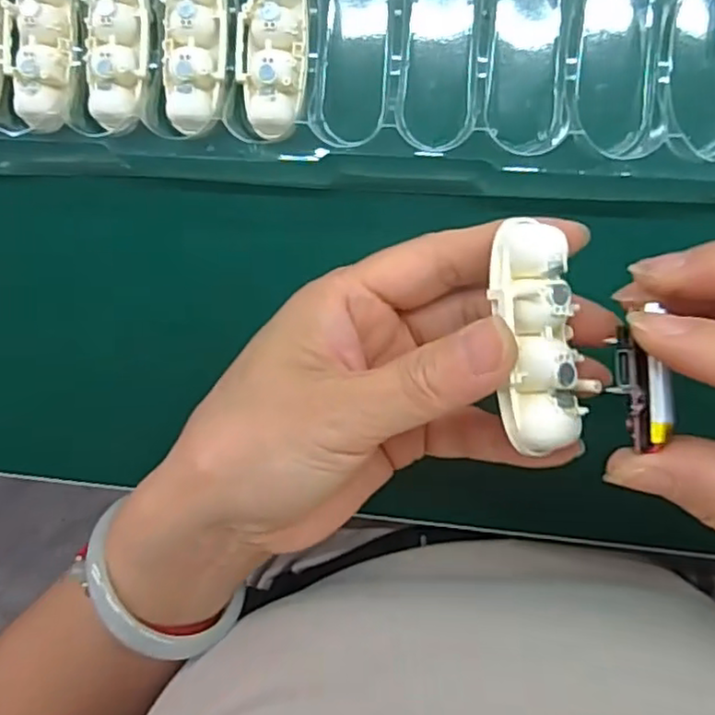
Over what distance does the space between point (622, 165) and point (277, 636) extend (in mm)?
201

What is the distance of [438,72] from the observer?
23.3 cm

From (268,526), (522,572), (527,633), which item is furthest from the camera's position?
(522,572)

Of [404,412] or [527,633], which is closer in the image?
[404,412]

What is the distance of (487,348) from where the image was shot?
0.565ft

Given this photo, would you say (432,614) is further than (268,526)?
Yes

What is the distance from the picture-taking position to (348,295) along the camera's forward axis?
19.9cm

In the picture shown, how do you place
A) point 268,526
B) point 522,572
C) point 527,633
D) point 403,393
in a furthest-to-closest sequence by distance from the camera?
point 522,572 > point 527,633 > point 268,526 > point 403,393

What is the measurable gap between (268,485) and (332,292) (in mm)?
60

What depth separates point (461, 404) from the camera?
177mm

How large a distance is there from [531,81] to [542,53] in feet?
0.035

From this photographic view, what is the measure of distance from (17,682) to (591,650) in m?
0.210

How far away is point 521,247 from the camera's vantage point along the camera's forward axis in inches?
6.95

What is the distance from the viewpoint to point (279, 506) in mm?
192

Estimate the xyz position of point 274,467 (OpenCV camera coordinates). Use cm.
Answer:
(-2.4, 3.0, 18.5)

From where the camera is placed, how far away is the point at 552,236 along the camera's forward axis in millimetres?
178

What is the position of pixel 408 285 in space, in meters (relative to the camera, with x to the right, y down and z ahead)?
(0.016, -0.023, 0.200)

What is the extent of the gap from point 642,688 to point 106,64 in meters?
0.267

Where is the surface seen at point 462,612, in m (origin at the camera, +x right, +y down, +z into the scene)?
(0.036, 0.087, 0.244)

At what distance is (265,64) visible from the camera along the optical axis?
0.731 feet

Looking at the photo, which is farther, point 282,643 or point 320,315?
point 282,643

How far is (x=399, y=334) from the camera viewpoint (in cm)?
21.1

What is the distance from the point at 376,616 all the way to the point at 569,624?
6.5 cm
